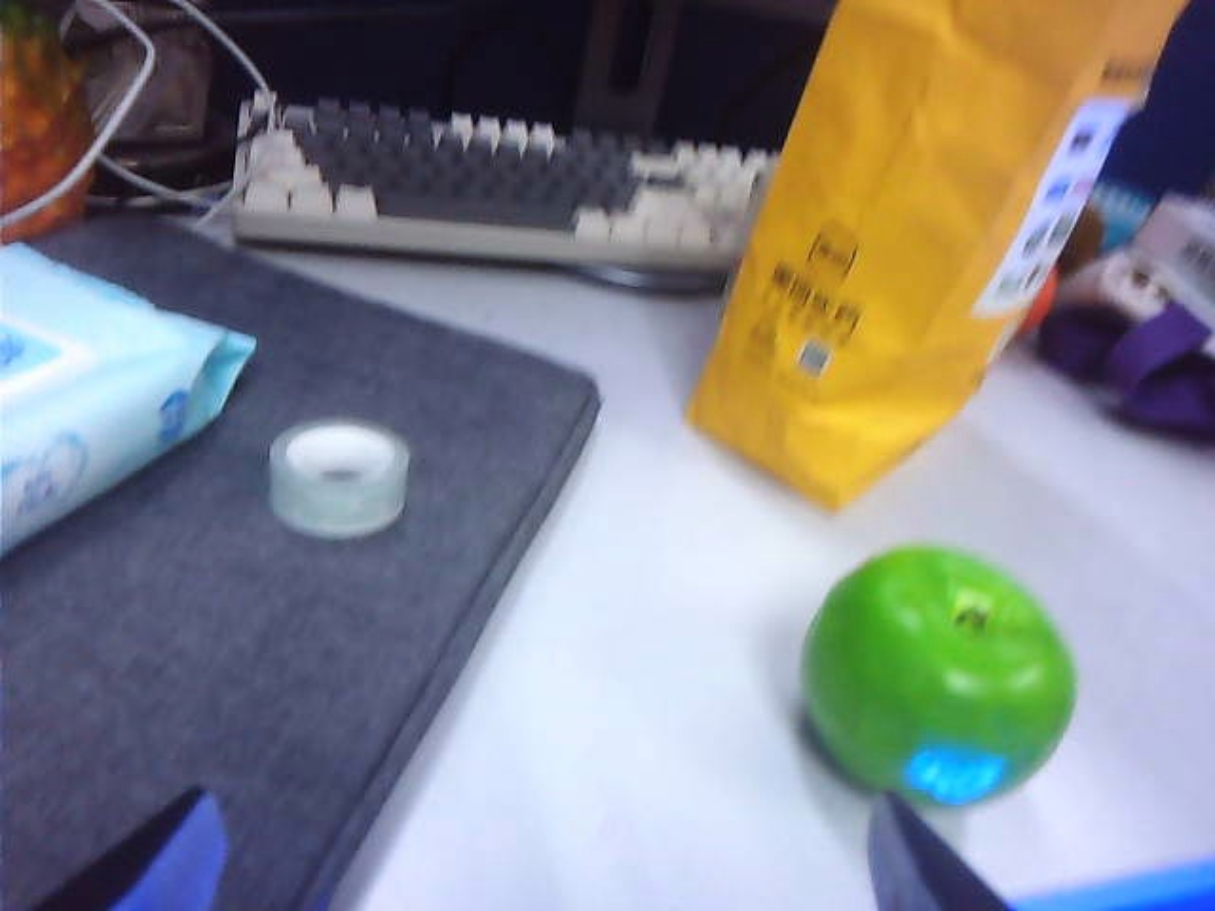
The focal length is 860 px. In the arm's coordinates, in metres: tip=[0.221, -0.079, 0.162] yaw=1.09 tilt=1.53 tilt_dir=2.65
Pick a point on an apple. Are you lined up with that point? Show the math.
Apple: at (934, 669)
Spot straight below the gripper: below the image
Error right in the image ≈ 0.112 m
Error up in the image ≈ 0.117 m
Image right, in the arm's axes = (cos(yaw), sin(yaw)) = (cos(1.09), sin(1.09)) = (0.462, 0.887)
Image up, in the arm's axes = (-sin(yaw), cos(yaw)) = (-0.887, 0.462)
Move = error right × image right + error up × image up = 0.112 × (0.462, 0.887) + 0.117 × (-0.887, 0.462) = (-0.052, 0.153) m
Goal = tip + move = (0.221, -0.079) + (-0.052, 0.153) = (0.169, 0.074) m
Length of the move = √((-0.052)² + 0.153²) = 0.162 m
Lined up (within 0.02 m)? 0.162 ≥ 0.02, so no
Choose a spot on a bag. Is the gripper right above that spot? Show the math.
Bag: at (893, 245)
Spot straight below the gripper: below the image
Error right in the image ≈ 0.117 m
Error up in the image ≈ 0.275 m
Image right, in the arm's axes = (cos(yaw), sin(yaw)) = (cos(1.09), sin(1.09)) = (0.462, 0.887)
Image up, in the arm's axes = (-sin(yaw), cos(yaw)) = (-0.887, 0.462)
Move = error right × image right + error up × image up = 0.117 × (0.462, 0.887) + 0.275 × (-0.887, 0.462) = (-0.190, 0.231) m
Goal = tip + move = (0.221, -0.079) + (-0.190, 0.231) = (0.031, 0.152) m
Length of the move = √((-0.190)² + 0.231²) = 0.299 m
Lined up (within 0.02 m)? 0.299 ≥ 0.02, so no
